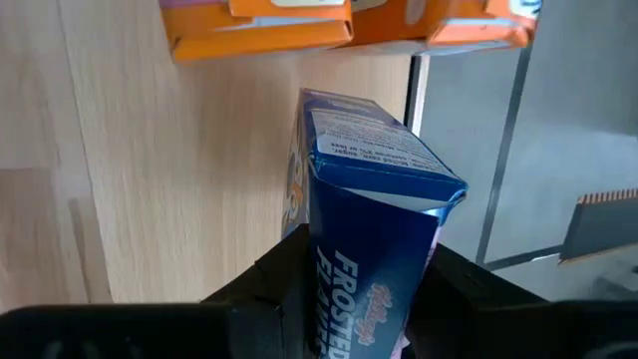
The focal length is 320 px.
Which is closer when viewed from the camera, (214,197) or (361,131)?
(361,131)

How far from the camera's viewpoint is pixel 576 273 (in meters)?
2.36

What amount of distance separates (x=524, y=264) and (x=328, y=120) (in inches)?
94.14

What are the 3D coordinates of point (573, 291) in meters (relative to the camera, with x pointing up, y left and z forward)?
(-0.835, -1.887, 2.428)

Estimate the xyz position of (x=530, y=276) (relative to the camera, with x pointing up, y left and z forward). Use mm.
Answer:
(-629, -1362, 2120)

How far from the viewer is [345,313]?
0.07 m

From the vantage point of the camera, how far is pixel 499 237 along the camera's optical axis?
1.85m

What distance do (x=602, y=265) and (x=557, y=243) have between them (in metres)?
0.75

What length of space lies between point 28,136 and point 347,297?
219mm

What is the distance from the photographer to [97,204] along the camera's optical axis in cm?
17.3

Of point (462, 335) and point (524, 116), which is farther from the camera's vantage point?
point (524, 116)

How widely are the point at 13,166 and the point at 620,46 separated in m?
2.53

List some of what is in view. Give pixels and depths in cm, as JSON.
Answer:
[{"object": "blue cereal box", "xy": [368, 234], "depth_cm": 6.7}]

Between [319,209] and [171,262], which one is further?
[171,262]

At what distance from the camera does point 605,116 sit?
191.3 centimetres

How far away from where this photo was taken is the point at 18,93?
0.18m

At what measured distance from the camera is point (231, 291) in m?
0.06

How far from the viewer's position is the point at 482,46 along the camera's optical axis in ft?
0.33
